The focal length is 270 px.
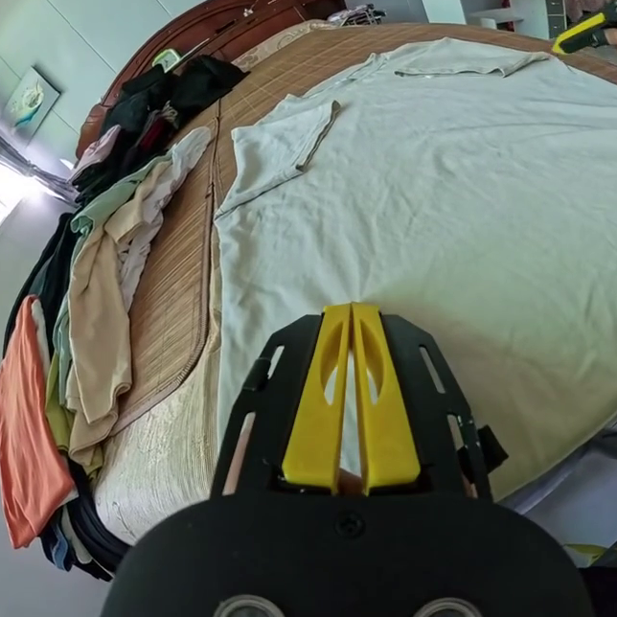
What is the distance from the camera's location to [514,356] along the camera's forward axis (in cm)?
10.5

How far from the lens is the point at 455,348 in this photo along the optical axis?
123 mm

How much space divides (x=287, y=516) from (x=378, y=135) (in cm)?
34.9

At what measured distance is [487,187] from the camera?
0.17m

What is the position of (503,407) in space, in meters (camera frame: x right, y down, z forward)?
(0.090, 0.047, 0.100)

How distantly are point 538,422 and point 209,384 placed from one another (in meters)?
0.23

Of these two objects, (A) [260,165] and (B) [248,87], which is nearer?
(A) [260,165]

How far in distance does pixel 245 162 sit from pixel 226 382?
0.35 meters

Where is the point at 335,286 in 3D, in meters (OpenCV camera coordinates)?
(0.020, -0.016, 0.196)

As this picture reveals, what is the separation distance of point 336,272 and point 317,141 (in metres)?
0.24

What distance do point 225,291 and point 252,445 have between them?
0.693 ft

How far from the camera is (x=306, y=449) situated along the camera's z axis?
0.214ft

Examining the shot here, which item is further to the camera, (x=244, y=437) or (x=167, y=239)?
(x=167, y=239)

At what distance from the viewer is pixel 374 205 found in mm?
222

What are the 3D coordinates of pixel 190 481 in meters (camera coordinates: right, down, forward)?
(-0.089, 0.122, 0.162)

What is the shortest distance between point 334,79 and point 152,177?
1.427 ft

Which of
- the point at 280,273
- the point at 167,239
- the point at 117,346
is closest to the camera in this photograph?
the point at 280,273

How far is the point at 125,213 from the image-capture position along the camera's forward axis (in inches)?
17.42

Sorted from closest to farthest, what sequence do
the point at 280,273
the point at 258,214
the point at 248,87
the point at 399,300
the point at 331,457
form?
the point at 331,457 < the point at 399,300 < the point at 280,273 < the point at 258,214 < the point at 248,87

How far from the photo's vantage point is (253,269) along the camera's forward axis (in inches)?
10.23

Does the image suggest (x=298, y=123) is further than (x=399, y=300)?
Yes

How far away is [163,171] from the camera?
0.53 meters

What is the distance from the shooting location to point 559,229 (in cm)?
11.4
